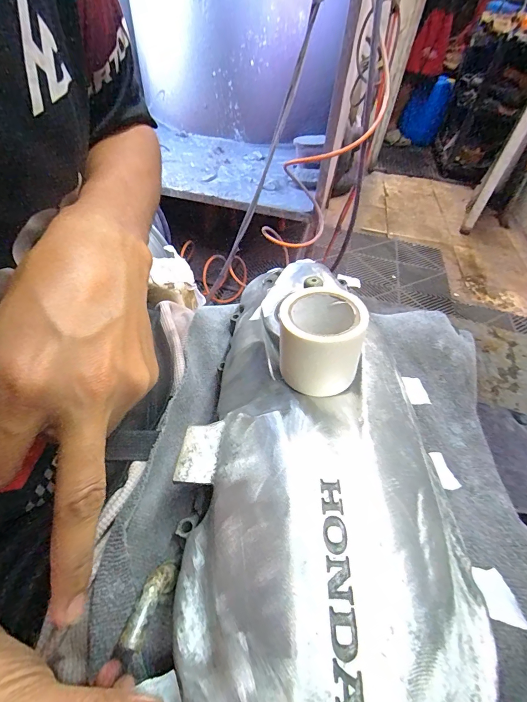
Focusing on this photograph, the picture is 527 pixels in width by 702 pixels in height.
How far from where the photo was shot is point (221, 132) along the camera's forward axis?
4.179 feet

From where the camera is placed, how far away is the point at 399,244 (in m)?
1.532

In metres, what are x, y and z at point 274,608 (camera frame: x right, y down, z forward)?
(0.004, 0.103, 0.139)

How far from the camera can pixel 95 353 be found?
0.158 meters

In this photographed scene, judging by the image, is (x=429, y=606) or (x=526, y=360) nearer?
(x=429, y=606)

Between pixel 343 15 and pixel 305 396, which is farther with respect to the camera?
pixel 343 15

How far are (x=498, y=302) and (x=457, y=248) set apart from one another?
41.4 cm

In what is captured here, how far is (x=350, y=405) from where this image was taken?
21.4 cm

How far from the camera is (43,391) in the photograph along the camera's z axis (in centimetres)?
14.2

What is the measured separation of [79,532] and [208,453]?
0.078 meters

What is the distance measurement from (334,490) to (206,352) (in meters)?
0.206

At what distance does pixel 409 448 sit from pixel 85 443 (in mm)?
167

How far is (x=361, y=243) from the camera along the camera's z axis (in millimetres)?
1617

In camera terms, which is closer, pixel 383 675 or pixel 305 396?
pixel 383 675

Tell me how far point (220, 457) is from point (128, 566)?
0.081 meters

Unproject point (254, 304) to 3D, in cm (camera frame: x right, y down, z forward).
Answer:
(-0.9, -4.6, 34.3)

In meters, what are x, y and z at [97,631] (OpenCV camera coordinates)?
(-0.092, 0.155, 0.192)

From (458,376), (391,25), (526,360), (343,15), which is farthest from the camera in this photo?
(526,360)

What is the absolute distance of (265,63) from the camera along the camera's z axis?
1.137m

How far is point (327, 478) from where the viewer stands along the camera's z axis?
0.172 metres

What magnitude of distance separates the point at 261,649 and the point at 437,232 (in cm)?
196.9

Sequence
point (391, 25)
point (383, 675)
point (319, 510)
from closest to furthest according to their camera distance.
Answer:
point (383, 675)
point (319, 510)
point (391, 25)

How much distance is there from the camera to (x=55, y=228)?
177mm
